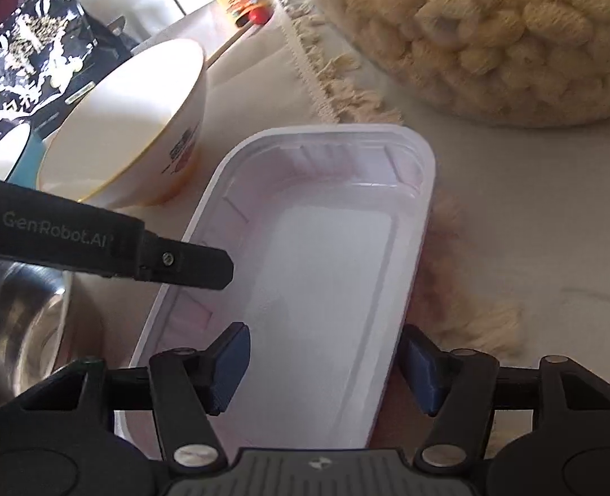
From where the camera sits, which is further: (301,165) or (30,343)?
(30,343)

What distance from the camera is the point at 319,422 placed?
153 mm

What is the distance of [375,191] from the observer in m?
0.19

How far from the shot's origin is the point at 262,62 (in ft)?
1.10

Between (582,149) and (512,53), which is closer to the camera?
(512,53)

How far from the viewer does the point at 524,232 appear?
0.598 feet

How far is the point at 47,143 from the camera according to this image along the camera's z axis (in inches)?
18.69

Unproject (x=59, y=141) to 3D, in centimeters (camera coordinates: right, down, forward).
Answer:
(-20.3, -8.5, 29.5)

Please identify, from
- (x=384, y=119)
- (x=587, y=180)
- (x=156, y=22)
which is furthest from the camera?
(x=156, y=22)

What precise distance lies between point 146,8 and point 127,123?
1410mm

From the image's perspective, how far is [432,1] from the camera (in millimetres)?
141

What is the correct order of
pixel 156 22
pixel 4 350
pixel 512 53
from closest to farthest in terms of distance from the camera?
pixel 512 53 → pixel 4 350 → pixel 156 22

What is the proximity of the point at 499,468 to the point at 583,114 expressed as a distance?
7.65 inches

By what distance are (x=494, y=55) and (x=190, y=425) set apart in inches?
6.64

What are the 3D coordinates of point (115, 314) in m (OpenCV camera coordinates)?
(-0.129, 0.045, 0.263)

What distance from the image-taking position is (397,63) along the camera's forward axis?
197 mm

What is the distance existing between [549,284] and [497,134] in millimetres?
94

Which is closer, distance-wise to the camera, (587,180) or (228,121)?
(587,180)

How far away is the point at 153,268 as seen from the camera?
0.15m

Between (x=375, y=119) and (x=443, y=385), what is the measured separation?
19.8cm

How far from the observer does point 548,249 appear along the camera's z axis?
173mm

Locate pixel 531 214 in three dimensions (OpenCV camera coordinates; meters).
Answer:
(0.111, -0.016, 0.184)

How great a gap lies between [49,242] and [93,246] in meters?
0.02
